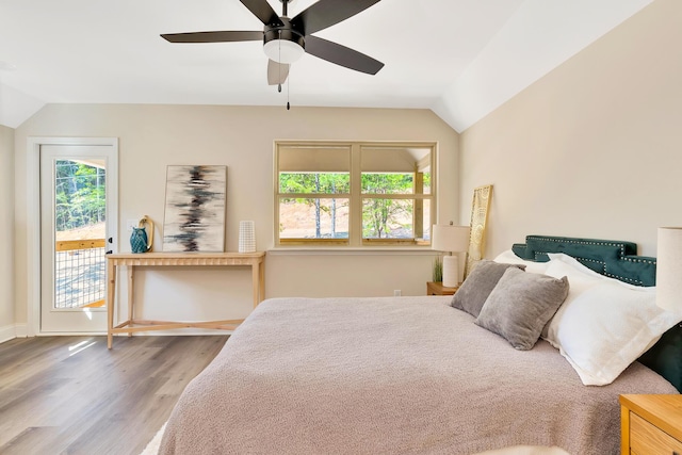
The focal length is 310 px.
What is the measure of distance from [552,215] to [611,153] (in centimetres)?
55

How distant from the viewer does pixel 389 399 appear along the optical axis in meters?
1.09

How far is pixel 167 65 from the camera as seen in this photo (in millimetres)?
2635

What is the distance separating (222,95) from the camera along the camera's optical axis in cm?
325

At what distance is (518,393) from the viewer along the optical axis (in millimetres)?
1107

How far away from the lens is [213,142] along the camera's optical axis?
139 inches

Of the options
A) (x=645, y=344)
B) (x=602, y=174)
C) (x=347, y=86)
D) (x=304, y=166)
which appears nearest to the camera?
(x=645, y=344)

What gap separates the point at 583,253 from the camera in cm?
177

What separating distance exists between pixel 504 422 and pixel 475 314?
85 centimetres

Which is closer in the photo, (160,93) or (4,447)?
(4,447)

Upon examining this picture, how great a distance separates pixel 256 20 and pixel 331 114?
1615mm

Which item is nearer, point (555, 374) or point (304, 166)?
point (555, 374)

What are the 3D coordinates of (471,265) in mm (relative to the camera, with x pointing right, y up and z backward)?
(1336, -393, -3160)

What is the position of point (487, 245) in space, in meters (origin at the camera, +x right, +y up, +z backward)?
(1.41, -0.17, -2.97)

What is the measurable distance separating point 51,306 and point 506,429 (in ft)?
14.8

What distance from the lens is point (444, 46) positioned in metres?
2.35

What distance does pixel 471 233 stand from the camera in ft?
10.5

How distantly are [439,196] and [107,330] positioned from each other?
405 centimetres

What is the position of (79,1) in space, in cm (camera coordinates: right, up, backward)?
(-158, 137, -187)

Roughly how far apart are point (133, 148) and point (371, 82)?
8.91 feet

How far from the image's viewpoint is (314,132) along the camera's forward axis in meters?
3.57

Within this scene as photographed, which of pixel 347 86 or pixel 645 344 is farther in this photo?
pixel 347 86

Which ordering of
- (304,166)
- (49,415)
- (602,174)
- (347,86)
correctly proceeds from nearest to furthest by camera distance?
(602,174), (49,415), (347,86), (304,166)
